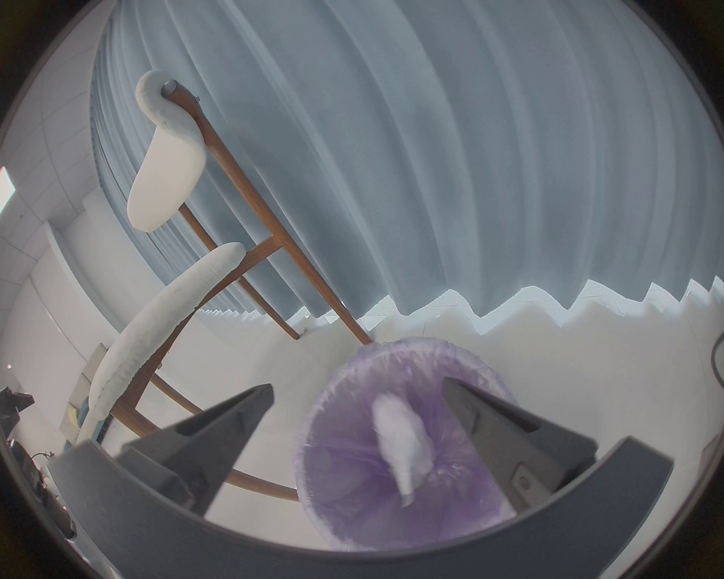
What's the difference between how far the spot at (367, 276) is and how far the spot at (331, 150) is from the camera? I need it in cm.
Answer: 26.8
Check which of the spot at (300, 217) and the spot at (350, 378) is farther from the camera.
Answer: spot at (300, 217)
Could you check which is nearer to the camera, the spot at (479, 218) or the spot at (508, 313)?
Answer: spot at (479, 218)
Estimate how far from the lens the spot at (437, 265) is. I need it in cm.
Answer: 46.9
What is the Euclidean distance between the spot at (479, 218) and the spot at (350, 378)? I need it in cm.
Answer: 31.7
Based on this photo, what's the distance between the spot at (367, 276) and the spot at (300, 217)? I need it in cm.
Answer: 25.0
